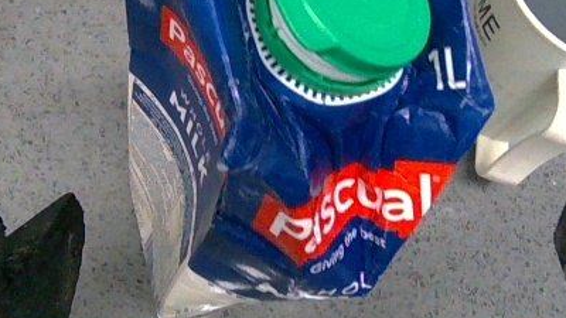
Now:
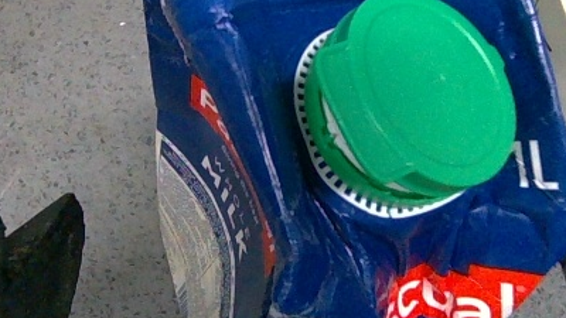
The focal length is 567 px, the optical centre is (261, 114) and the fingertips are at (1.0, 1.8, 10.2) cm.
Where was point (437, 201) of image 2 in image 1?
[365, 92]
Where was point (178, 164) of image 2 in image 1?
[149, 106]
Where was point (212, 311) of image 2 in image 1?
[175, 244]
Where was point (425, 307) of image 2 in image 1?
[359, 207]
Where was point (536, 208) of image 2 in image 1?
[449, 106]
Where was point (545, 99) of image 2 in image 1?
[457, 10]
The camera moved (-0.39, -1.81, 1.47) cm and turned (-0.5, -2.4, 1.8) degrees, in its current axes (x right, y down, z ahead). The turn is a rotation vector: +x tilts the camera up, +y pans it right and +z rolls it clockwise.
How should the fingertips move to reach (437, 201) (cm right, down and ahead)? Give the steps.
In image 1: (365, 92)
Lens distortion: small
Corrected for the turn = (365, 92) rotated by (0.5, 2.4, -1.8) degrees = (389, 83)
Disparity in y = 83 - 201 = -118 px
Pixels from centre = 83 - 114 = -31 px
Depth = (focal length * move down - pixels from centre * move ahead) / disparity = (567 * (-1.81) - (-31) * 1.47) / (-118) = (-1026.27 - (-45.57)) / (-118) = -980.7 / (-118) = 8.3 cm
Right of the camera = (x - centre x) * depth / focal length = (437 - 261) * 8.3 / 567 = 2.6 cm
Down from the camera = (y - centre y) * depth / focal length = (201 - 114) * 8.3 / 567 = 1.3 cm
Offset = (right, down, depth) - fingertips = (2.6, 1.3, 8.3) - (1.0, 1.8, 10.2) = (1.6, -0.5, -1.9) cm
Between the fingers? maybe
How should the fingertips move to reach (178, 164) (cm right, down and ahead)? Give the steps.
In image 1: (149, 106)
Lens distortion: small
Corrected for the turn = (149, 106) rotated by (0.5, 2.4, -1.8) degrees = (173, 104)
Disparity in y = 104 - 164 = -60 px
Pixels from centre = 104 - 114 = -10 px
Depth = (focal length * move down - pixels from centre * move ahead) / disparity = (567 * (-1.81) - (-10) * 1.47) / (-60) = (-1026.27 - (-14.7)) / (-60) = -1011.57 / (-60) = 16.9 cm
Right of the camera = (x - centre x) * depth / focal length = (178 - 261) * 16.9 / 567 = -2.5 cm
Down from the camera = (y - centre y) * depth / focal length = (164 - 114) * 16.9 / 567 = 1.5 cm
Offset = (right, down, depth) - fingertips = (-2.5, 1.5, 16.9) - (1.0, 1.8, 10.2) = (-3.5, -0.3, 6.7) cm
Between the fingers? no
